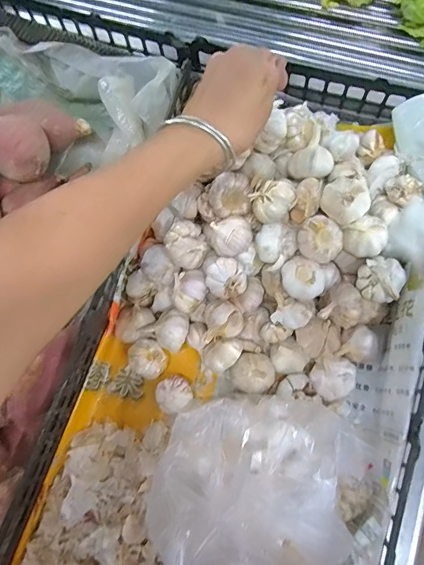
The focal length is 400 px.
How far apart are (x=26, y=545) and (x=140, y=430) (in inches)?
6.82

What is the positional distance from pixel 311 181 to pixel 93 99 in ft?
1.25

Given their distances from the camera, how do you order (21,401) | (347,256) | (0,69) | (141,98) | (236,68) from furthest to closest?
(0,69), (141,98), (347,256), (21,401), (236,68)

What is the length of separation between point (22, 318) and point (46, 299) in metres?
0.02

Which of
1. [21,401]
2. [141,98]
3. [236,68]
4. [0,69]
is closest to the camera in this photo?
[236,68]

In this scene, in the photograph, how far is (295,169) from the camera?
463mm

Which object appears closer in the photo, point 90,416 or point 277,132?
point 277,132

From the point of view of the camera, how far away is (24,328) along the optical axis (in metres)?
0.26

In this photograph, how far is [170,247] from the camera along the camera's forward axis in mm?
480

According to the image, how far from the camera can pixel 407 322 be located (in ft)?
1.40

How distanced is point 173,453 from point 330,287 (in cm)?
26.5

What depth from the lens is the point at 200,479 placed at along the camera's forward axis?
0.34 meters

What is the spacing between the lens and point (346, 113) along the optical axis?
22.70 inches

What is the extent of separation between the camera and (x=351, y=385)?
18.44 inches

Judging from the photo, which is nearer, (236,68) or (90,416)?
(236,68)

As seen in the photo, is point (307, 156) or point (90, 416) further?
point (90, 416)

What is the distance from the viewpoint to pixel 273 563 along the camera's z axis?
29.7cm

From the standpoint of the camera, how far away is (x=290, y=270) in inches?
18.23

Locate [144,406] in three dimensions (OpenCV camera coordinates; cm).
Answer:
(-8.6, 16.1, 51.1)

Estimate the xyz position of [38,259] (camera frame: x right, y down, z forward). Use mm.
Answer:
(-108, -13, 255)

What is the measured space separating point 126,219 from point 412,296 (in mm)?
311

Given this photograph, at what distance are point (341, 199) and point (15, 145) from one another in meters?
0.42

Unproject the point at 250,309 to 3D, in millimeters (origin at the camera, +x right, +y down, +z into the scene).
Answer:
(48, 34, 496)
